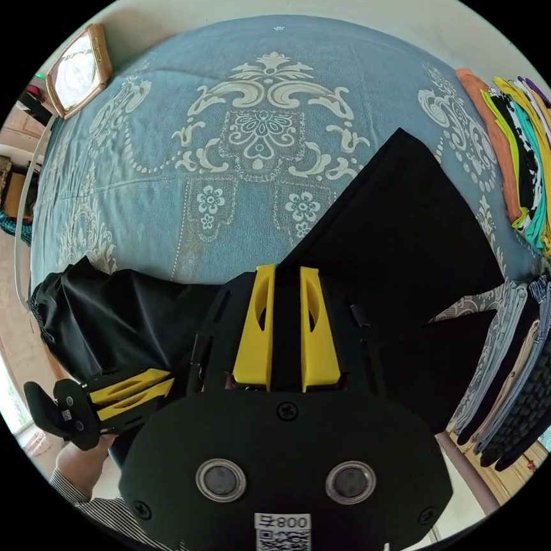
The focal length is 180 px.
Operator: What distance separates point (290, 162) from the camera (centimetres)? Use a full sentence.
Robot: From the lens, point (290, 162) is about 21.2 cm away.
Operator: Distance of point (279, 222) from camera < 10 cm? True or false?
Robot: false
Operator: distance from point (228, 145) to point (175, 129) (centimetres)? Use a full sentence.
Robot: The 3D distance between point (228, 145) and point (175, 129) comes to 12.2 cm.
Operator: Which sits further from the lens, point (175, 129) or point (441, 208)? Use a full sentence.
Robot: Ranking point (441, 208) and point (175, 129) by depth, the farther comes out as point (175, 129).
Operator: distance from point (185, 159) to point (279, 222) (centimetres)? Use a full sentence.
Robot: The direct distance between point (185, 159) and point (279, 222) works out to 18.4 cm.
